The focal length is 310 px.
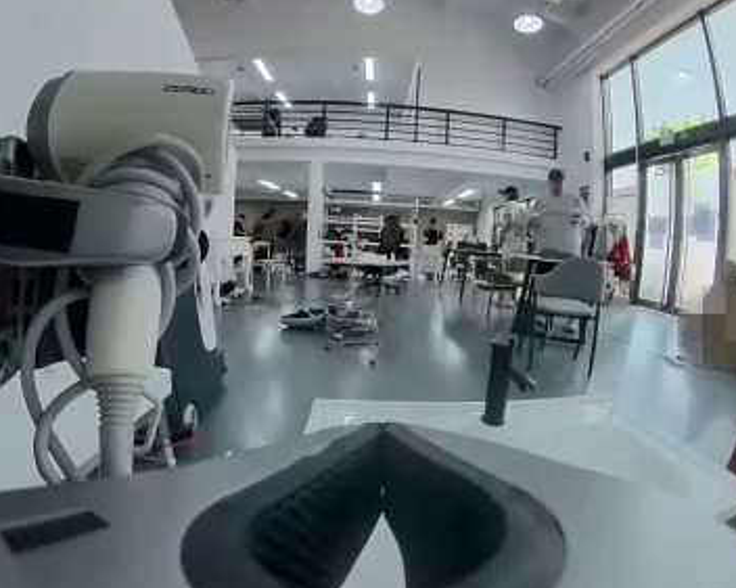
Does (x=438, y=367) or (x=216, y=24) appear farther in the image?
(x=216, y=24)

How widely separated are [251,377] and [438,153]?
17.054 ft

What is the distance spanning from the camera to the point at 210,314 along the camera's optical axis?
1.38 metres

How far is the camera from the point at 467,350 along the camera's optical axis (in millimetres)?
2394

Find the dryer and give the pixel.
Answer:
(124, 145)

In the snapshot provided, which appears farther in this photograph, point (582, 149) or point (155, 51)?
point (582, 149)

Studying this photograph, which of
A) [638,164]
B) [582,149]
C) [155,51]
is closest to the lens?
[155,51]

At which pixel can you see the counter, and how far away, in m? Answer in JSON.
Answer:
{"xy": [607, 448], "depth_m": 0.470}

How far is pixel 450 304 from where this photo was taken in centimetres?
401.9

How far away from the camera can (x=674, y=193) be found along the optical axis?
132.57 inches

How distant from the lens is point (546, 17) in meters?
3.95

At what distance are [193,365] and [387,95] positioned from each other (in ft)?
20.69

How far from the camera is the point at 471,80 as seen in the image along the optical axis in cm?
518.7

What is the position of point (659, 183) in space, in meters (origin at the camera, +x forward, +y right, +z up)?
(3.632, 4.605, 1.689)

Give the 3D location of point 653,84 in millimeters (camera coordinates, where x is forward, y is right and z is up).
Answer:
(3236, 4519, 3272)

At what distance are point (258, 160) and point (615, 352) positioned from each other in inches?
234.52

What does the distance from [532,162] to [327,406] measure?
658.8 centimetres

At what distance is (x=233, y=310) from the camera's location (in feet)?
10.16

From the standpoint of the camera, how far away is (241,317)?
2896 millimetres
